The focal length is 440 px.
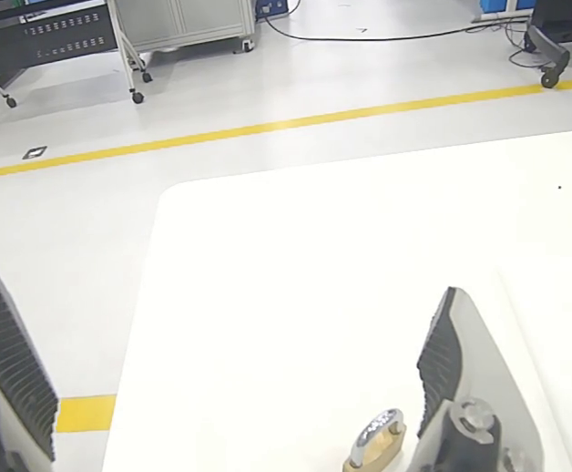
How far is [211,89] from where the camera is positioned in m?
2.59

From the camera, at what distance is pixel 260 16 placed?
3.47m

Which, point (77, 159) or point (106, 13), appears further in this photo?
point (106, 13)

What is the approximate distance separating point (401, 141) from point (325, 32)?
1.49 metres

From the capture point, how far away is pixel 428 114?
2.05 metres

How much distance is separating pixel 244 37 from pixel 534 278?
311.9cm

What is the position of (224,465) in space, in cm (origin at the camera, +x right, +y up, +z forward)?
(-4.0, -15.2, 27.4)

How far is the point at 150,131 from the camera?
2.29 m

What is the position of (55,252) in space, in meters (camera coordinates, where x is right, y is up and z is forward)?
(-0.907, -0.062, 1.624)

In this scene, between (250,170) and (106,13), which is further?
(106,13)

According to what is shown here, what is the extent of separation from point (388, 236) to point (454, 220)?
65 mm

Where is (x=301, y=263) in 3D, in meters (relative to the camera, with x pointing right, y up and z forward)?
(0.014, -0.026, 0.406)

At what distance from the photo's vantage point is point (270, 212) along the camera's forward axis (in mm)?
465

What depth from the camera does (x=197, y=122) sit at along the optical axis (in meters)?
2.30

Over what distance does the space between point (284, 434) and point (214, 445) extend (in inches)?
1.93

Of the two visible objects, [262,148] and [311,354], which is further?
[262,148]

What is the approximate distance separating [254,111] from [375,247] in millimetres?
2012

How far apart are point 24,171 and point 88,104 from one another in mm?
752

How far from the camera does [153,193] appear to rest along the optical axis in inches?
73.01

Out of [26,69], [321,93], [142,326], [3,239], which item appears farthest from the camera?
[26,69]

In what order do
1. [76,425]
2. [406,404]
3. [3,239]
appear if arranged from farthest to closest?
[3,239] → [76,425] → [406,404]

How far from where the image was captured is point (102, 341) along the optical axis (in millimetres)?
1266

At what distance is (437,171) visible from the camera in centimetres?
49.2
